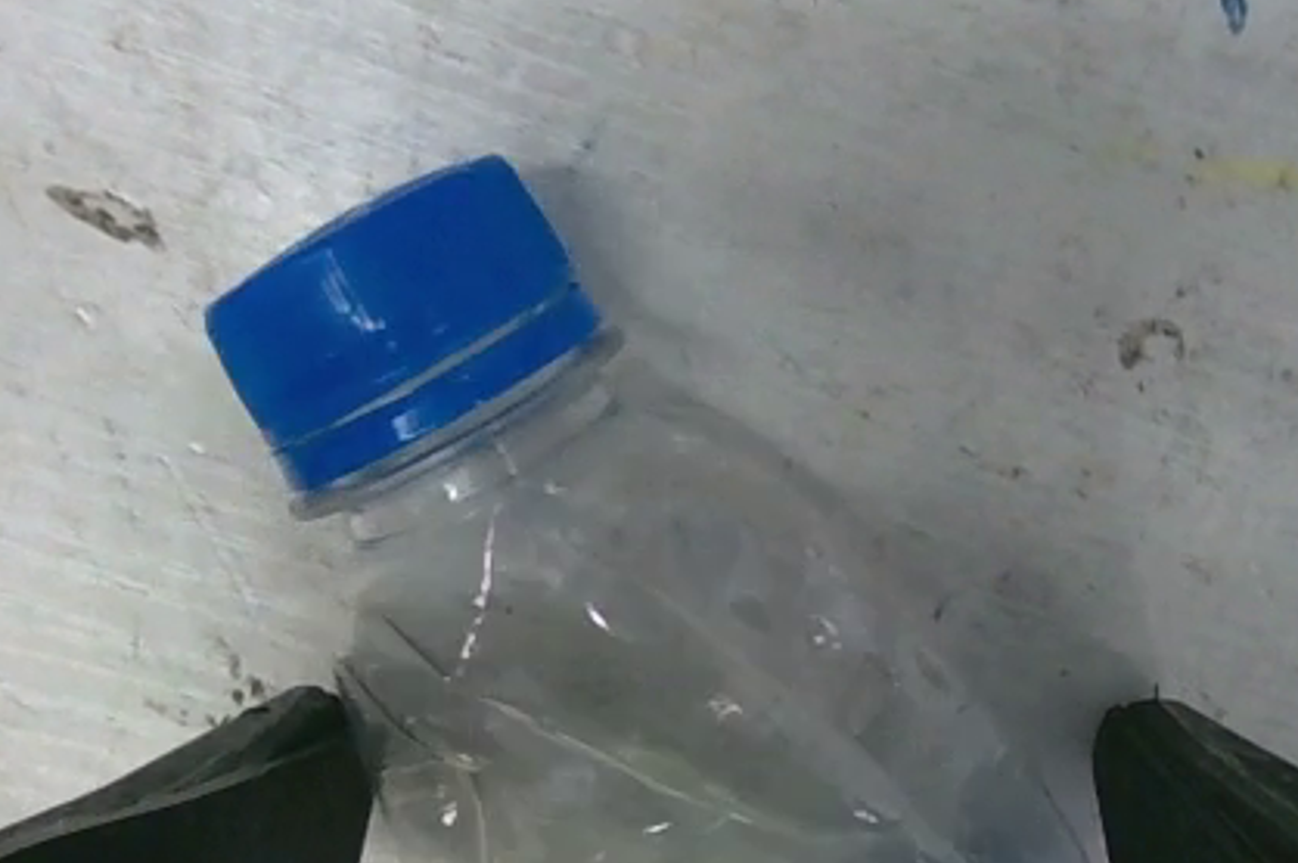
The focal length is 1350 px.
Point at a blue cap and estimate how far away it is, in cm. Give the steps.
Position in the image: (423, 305)
Endpoints: (242, 402), (555, 236)
Size in the image = sqrt((555 - 242)^2 + (402 - 236)^2) = 354 px
Real size ≈ 3.0 cm
Depth = focal length * real size / size in the image = 1350 * 3.0 / 354 = 11.4 cm
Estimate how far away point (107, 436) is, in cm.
14.2
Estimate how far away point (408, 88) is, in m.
0.125
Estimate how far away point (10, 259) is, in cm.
13.4
